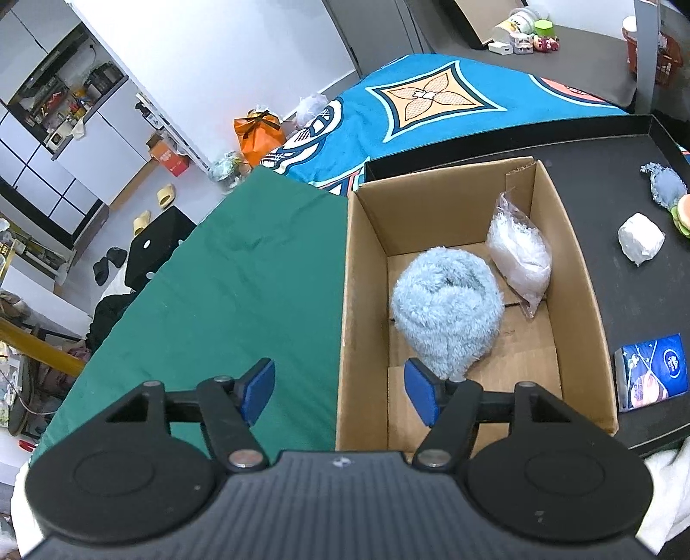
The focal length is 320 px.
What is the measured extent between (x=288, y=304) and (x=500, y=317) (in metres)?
0.214

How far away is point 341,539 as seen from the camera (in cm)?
3.9

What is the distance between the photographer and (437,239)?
0.855ft

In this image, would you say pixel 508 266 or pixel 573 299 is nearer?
pixel 573 299

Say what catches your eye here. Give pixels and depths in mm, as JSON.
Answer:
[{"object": "cardboard box", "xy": [365, 259], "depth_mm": 225}, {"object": "fluffy blue roll", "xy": [446, 302], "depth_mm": 186}]

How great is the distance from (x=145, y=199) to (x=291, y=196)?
1.770 metres

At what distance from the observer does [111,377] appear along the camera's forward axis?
1.335 feet

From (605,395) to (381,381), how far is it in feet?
0.485

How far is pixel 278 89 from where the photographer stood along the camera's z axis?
1.172m

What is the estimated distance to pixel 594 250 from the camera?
21.5 cm

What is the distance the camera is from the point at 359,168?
38.5 cm

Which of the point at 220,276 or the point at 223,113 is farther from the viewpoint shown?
the point at 223,113

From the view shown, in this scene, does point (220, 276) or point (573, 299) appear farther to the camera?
point (220, 276)

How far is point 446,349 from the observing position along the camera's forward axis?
0.185m

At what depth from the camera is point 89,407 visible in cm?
40.0

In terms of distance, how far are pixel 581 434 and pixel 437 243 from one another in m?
0.224

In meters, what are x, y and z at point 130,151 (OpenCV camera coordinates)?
(-1.464, -0.955, 1.745)

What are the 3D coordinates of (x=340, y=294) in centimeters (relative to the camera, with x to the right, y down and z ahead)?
(0.0, 0.6, 31.0)
